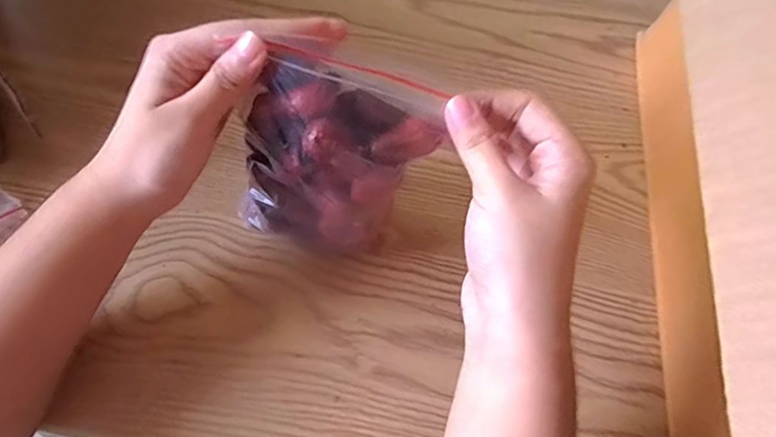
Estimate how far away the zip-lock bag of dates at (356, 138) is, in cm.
31.2
